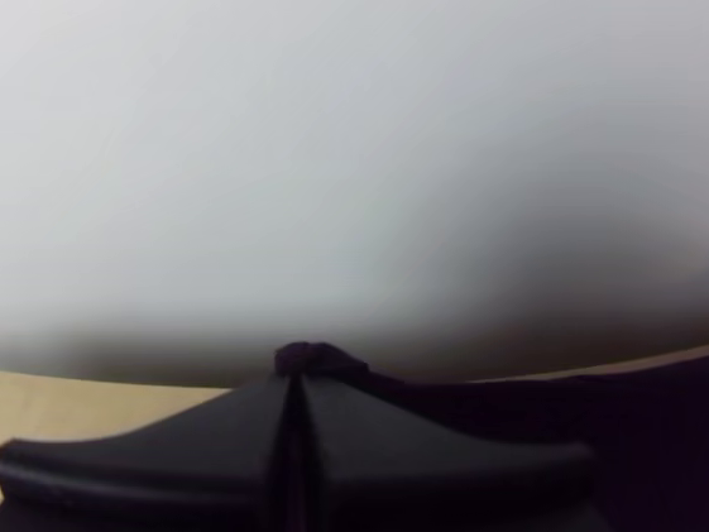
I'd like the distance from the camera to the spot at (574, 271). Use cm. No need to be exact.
32 cm
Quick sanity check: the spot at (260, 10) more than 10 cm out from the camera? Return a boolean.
true
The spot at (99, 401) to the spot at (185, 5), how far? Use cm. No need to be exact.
23 cm
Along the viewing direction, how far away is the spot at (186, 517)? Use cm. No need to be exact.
4 cm
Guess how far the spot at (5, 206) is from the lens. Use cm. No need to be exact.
26 cm
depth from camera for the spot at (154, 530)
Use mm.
35 mm
